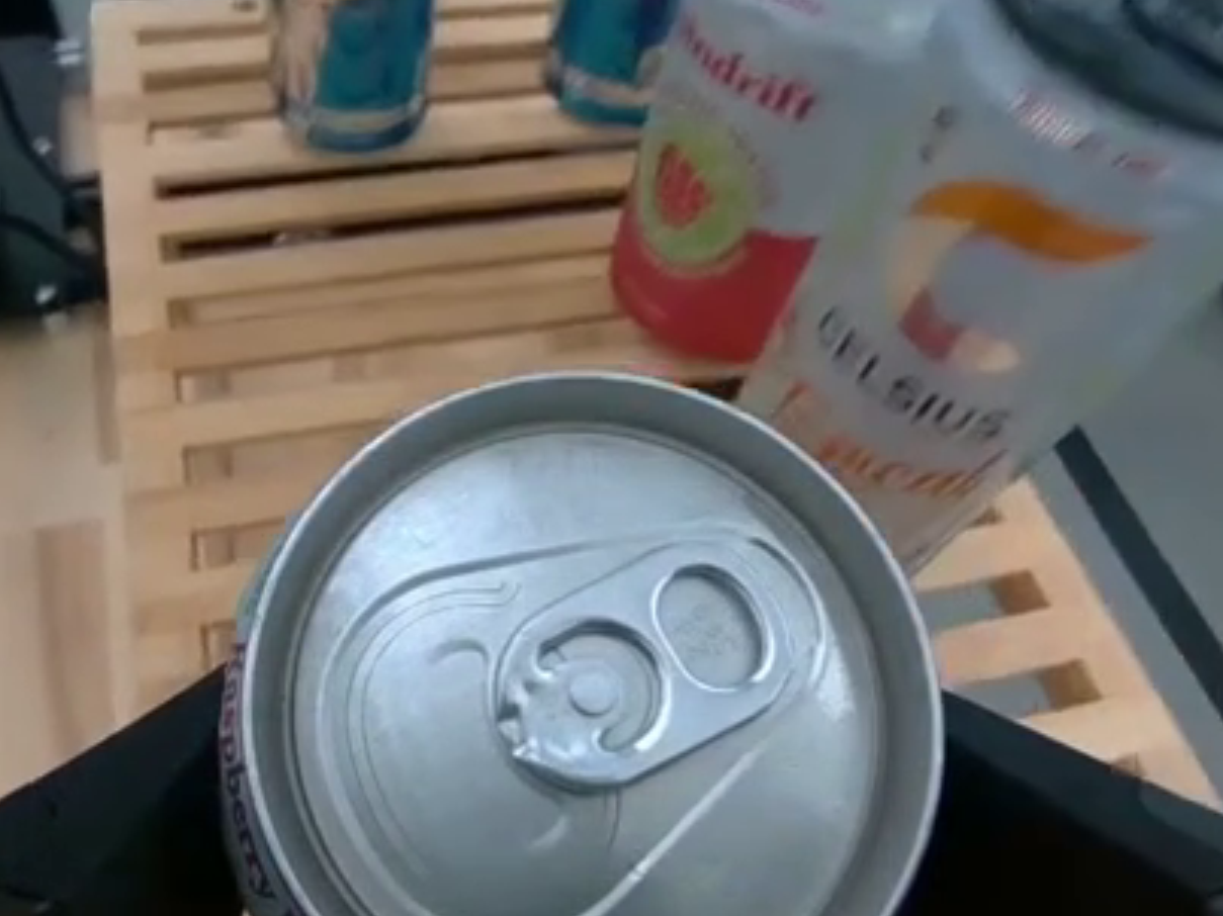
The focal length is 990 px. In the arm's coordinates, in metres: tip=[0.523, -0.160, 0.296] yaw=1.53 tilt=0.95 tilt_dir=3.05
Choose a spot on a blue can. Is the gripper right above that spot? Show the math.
Blue can: at (368, 62)
Spot straight below the gripper: (564, 692)
Offset right in the picture: about -0.038 m
Offset up in the picture: about 0.238 m
Picture right, in the arm's axes = (cos(yaw), sin(yaw)) = (cos(1.53), sin(1.53)) = (0.041, 0.999)
Picture up, in the arm's axes = (-sin(yaw), cos(yaw)) = (-0.999, 0.041)
Move = offset right * picture right + offset up * picture up = -0.038 * (0.041, 0.999) + 0.238 * (-0.999, 0.041) = (-0.239, -0.028) m
Target = tip + move = (0.523, -0.160) + (-0.239, -0.028) = (0.284, -0.188) m
Distance to move = sqrt((-0.239)^2 + (-0.028)^2) = 0.241 m
Lined up (within 0.02 m)? 0.241 >= 0.02, so no
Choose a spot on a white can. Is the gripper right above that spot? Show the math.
White can: at (1157, 101)
Spot straight below the gripper: (564, 692)
Offset right in the picture: about 0.073 m
Offset up in the picture: about 0.067 m
Picture right, in the arm's axes = (cos(yaw), sin(yaw)) = (cos(1.53), sin(1.53)) = (0.041, 0.999)
Picture up, in the arm's axes = (-sin(yaw), cos(yaw)) = (-0.999, 0.041)
Move = offset right * picture right + offset up * picture up = 0.073 * (0.041, 0.999) + 0.067 * (-0.999, 0.041) = (-0.064, 0.076) m
Target = tip + move = (0.523, -0.160) + (-0.064, 0.076) = (0.459, -0.084) m
Distance to move = sqrt((-0.064)^2 + 0.076^2) = 0.099 m
Lined up (within 0.02 m)? 0.099 >= 0.02, so no
